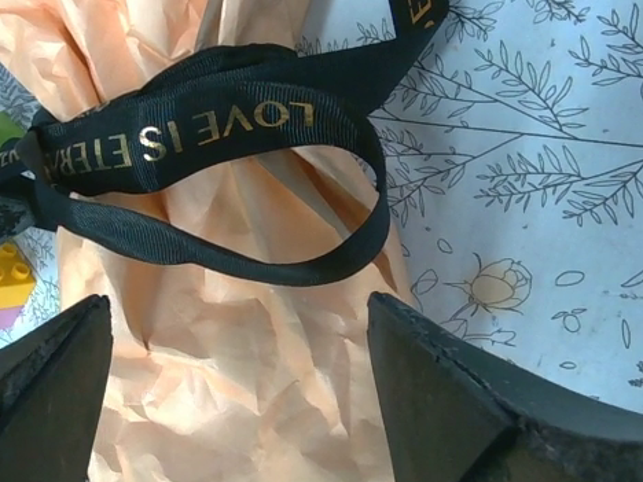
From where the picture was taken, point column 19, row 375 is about 0.09 m away.
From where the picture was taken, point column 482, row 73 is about 0.20 m away.
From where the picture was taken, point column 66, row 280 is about 0.20 m away.
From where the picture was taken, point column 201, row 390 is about 0.19 m away.
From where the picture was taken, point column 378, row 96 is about 0.18 m away.
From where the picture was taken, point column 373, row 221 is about 0.16 m away.
